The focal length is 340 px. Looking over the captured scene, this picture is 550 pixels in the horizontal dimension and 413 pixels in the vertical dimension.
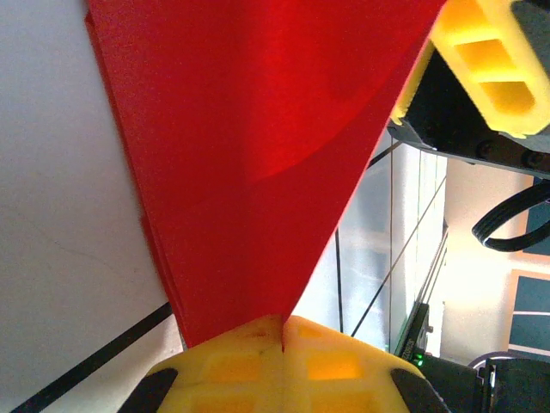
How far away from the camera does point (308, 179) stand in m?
0.092

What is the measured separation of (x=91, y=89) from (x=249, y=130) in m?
0.038

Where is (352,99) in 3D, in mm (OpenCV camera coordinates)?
(20, -28, 86)

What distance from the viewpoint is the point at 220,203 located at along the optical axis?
92mm

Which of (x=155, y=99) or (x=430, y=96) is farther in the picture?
(x=430, y=96)

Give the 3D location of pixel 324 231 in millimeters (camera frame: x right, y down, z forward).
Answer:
(13, 6, 90)

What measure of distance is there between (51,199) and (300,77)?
6.3cm

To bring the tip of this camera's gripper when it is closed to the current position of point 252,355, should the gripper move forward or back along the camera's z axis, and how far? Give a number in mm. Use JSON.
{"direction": "back", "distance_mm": 23}

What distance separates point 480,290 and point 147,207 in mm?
672

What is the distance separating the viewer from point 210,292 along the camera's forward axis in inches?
3.64

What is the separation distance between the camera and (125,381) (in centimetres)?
7.9

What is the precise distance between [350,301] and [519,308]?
1.773 feet

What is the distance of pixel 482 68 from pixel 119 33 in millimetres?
76

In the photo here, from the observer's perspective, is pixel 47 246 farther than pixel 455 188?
No

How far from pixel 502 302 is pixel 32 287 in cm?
70.5

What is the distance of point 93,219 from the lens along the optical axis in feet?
0.225

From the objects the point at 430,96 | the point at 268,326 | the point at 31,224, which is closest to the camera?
the point at 31,224

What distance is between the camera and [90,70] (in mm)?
65

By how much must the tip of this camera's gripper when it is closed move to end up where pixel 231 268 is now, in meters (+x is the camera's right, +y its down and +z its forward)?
(-0.013, -0.018, 0.000)

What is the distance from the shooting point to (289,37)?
8.5 cm

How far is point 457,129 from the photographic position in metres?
0.123

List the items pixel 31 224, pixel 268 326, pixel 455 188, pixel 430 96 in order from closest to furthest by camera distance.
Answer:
pixel 31 224 → pixel 268 326 → pixel 430 96 → pixel 455 188

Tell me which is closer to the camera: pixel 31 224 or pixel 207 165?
pixel 31 224

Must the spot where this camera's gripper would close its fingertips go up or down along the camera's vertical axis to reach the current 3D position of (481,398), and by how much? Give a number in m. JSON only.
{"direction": "down", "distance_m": 0.139}

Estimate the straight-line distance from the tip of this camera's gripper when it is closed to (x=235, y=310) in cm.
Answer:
1.4

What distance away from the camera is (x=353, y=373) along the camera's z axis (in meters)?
0.071

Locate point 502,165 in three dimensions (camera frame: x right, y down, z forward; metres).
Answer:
(0.073, -0.014, 0.108)
